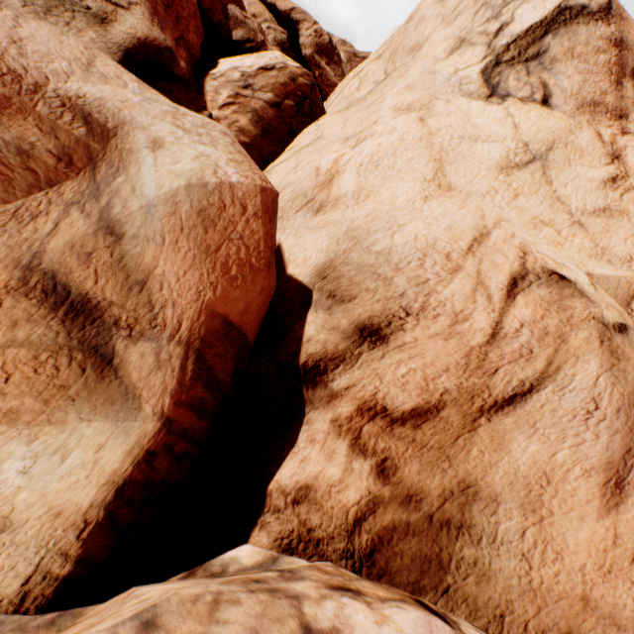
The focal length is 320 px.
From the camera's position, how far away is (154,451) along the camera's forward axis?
312cm

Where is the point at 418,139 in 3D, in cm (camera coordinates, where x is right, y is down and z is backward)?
(177, -311, -554)

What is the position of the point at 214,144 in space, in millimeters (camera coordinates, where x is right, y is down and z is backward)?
(-1186, -2000, -3668)

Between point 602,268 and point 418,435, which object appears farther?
point 602,268

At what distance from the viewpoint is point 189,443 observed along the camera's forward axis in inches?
134

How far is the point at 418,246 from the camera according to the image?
4.26 metres

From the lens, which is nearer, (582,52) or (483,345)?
(483,345)

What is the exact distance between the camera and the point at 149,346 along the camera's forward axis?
10.7ft

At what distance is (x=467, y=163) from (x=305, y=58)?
28287 millimetres

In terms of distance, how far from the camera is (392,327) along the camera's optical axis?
12.4 ft

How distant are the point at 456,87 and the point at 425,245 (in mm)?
4444

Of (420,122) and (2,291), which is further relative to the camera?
(420,122)

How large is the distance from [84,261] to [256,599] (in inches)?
141

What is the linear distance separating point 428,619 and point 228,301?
3.26 meters

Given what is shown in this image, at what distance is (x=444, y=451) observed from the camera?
3.44 metres

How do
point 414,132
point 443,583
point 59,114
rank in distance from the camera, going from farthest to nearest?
point 414,132 > point 59,114 > point 443,583

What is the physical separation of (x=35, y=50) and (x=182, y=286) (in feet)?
11.9

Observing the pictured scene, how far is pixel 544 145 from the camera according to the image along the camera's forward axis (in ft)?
18.0

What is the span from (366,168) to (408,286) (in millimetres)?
2364

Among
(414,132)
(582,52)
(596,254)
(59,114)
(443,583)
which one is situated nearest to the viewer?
(443,583)

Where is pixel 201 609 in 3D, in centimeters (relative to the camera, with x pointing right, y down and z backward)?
(-76, 194, -210)

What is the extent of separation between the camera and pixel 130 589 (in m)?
2.91

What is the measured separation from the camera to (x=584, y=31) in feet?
21.1
